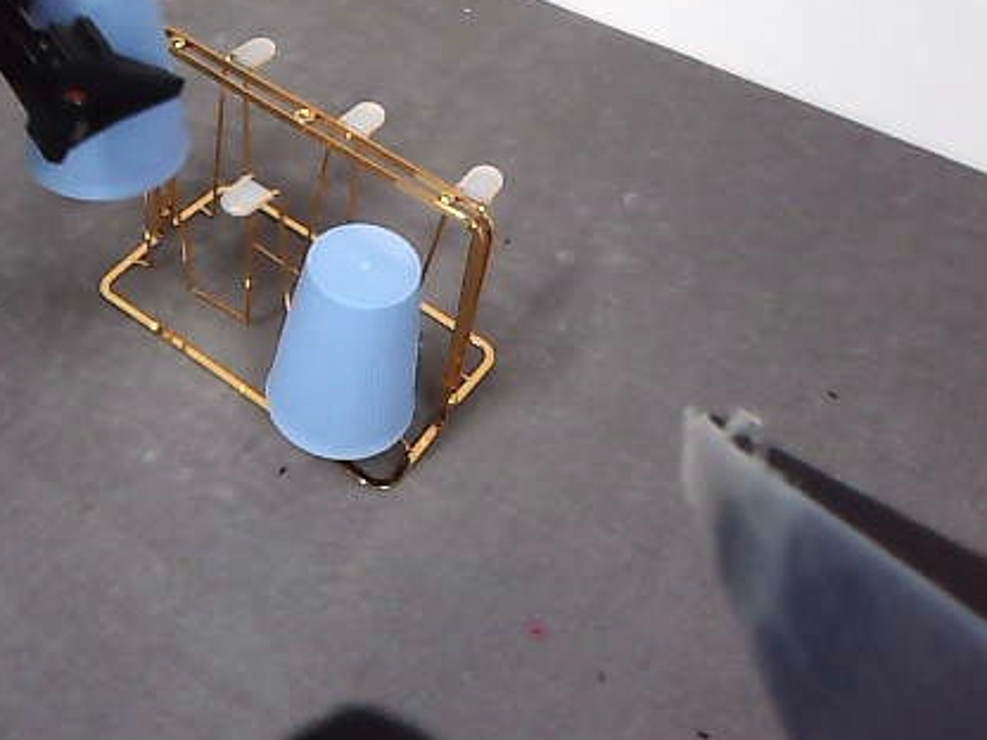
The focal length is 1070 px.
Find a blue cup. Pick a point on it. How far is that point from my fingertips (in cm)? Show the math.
Where the fingertips would meet: pixel (345, 437), depth ≈ 13.4 cm
Blue cup: pixel (340, 387), depth ≈ 52.9 cm
Forward = object depth - fingertip depth = 52.9 - 13.4 = 39.5 cm
Right of the fingertips ≈ -0.3 cm
Down from the fingertips ≈ 5.2 cm
Total distance = √(forward² + right² + down²) = √(39.5² + (-0.3)² + 5.2²) = 39.8 cm
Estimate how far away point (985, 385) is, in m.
0.682
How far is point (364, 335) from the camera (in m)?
0.507
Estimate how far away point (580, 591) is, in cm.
56.6
